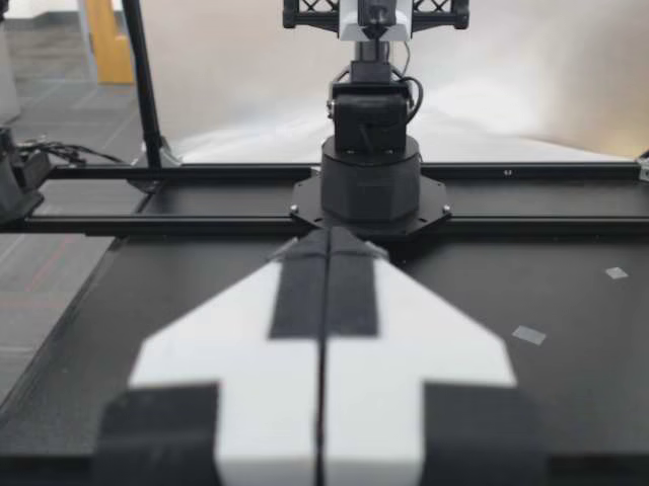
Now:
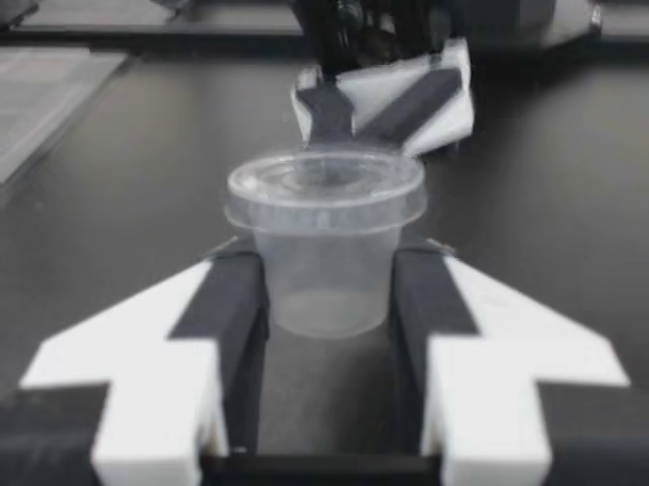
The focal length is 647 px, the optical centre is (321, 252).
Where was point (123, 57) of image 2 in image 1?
[111, 241]
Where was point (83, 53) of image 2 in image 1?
[80, 236]
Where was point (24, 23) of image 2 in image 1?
[34, 214]
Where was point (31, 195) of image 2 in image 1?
[61, 364]
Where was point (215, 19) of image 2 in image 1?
[179, 203]
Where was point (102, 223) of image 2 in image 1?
[112, 383]
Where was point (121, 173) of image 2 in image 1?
[120, 344]
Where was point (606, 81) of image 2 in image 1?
[455, 254]
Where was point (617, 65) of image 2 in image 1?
[465, 239]
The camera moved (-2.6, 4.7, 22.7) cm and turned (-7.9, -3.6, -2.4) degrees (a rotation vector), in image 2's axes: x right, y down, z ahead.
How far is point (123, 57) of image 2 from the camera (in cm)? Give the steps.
Same point in image 1: (111, 241)
Lens distortion: small
Without the rotation = (111, 241) rotated by (7.9, 3.6, 2.4) degrees = (155, 144)
Shift in y = 144 - 57 = 87 px
Pixels from centre = 144 - 252 = -108 px
Depth = (focal length * move down - pixels from centre * move ahead) / shift = (647 * 4.7 - (-108) * 22.7) / 87 = (3040.9 - (-2451.6)) / 87 = 5492.5 / 87 = 63.1 cm
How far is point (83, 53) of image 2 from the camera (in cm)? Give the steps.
Same point in image 1: (80, 236)
Lens distortion: small
Without the rotation = (80, 236) rotated by (7.9, 3.6, 2.4) degrees = (125, 138)
Shift in y = 138 - 53 = 85 px
Pixels from centre = 138 - 252 = -114 px
Depth = (focal length * move down - pixels from centre * move ahead) / shift = (647 * 4.7 - (-114) * 22.7) / 85 = (3040.9 - (-2587.8)) / 85 = 5628.7 / 85 = 66.2 cm
